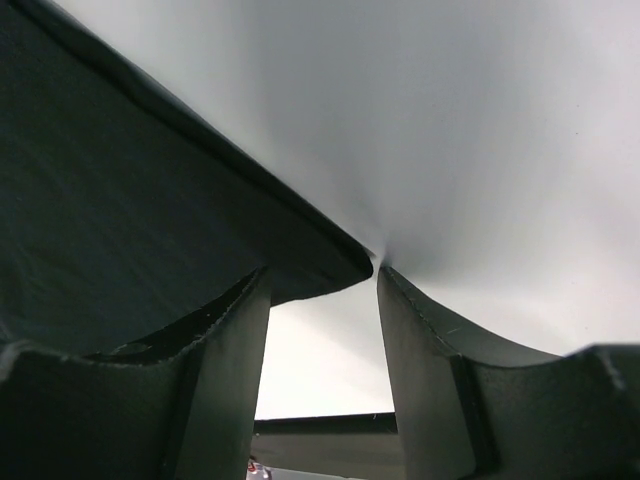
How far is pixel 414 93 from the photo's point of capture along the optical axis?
0.300 feet

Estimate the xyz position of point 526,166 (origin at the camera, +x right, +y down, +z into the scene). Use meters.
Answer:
(0.050, -0.019, 0.096)

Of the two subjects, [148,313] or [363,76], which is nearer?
[363,76]

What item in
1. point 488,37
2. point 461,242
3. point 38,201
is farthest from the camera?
point 38,201

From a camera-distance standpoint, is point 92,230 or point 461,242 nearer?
point 461,242

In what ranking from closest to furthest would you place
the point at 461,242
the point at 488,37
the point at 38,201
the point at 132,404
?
the point at 132,404 → the point at 488,37 → the point at 461,242 → the point at 38,201

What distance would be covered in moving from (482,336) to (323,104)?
6.8 centimetres

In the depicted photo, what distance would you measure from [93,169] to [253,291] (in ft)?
0.29

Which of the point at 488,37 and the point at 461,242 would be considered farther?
the point at 461,242

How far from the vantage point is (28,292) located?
278mm

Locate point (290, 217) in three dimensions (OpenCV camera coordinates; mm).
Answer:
(-12, -9, 142)

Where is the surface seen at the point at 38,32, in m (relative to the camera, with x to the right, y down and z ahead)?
(-0.085, -0.062, 0.115)

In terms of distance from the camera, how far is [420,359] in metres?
0.09

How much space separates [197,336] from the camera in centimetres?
8.4

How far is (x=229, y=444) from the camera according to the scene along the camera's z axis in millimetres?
101

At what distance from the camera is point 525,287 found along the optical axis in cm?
12.8

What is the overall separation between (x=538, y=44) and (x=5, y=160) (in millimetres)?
207

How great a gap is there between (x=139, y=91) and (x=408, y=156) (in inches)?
3.34

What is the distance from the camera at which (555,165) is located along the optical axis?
0.307 ft

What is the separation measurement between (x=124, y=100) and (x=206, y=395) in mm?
98

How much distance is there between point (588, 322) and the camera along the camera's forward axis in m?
0.13

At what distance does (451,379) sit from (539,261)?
0.07 metres

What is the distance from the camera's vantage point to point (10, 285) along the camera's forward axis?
0.911 feet
